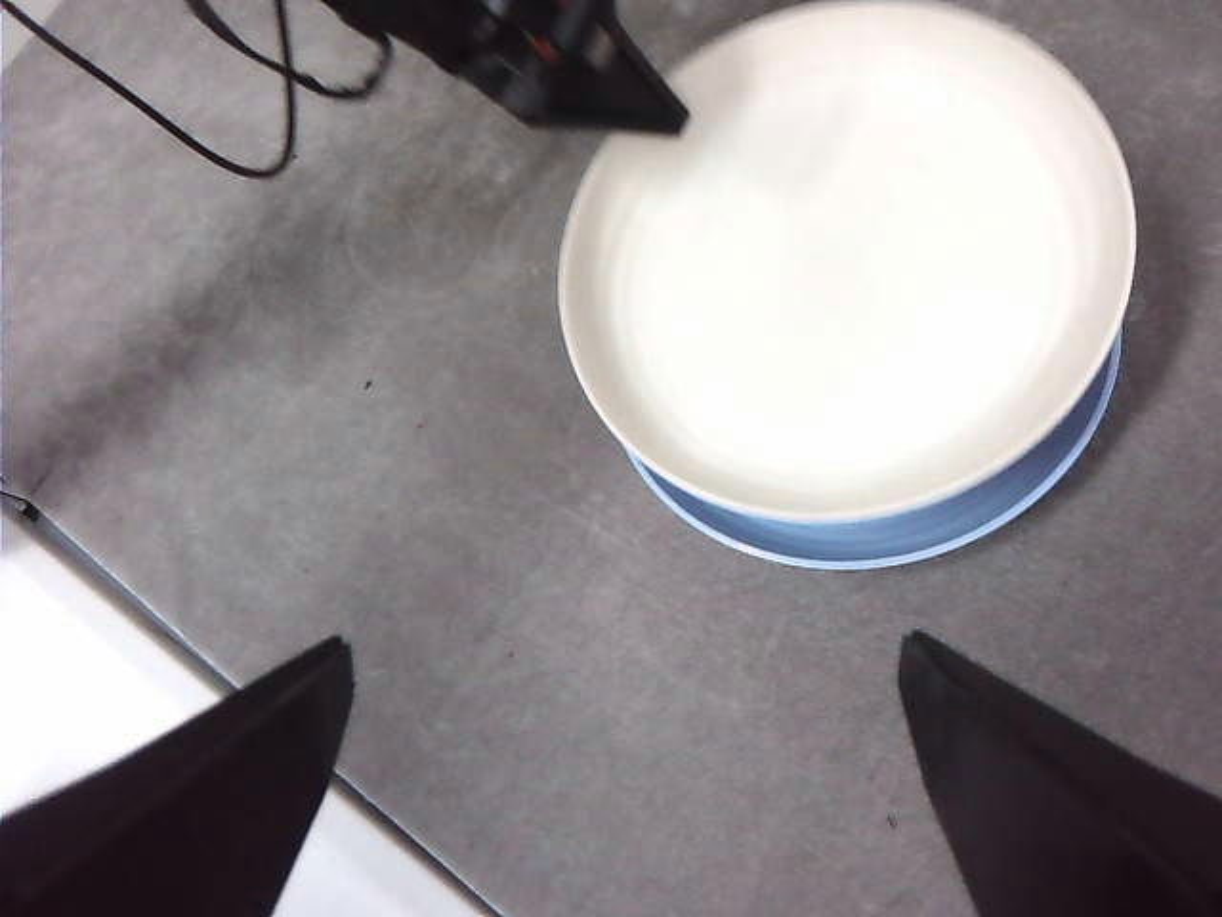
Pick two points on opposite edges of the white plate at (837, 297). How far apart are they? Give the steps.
Real size ≈ 20.7 cm
Opposite edges: (560, 261), (1133, 261)
Size in the image = 1133 - 560 = 573 px
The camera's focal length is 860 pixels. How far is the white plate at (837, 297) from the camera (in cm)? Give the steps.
Distance = focal length · real size / size in the image = 860 · 20.7 / 573 = 31.1 cm
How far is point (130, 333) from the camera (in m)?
0.511
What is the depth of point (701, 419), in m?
0.348
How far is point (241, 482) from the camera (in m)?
0.445
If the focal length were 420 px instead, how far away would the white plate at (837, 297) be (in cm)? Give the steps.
Distance = focal length · real size / size in the image = 420 · 20.7 / 573 = 15.2 cm
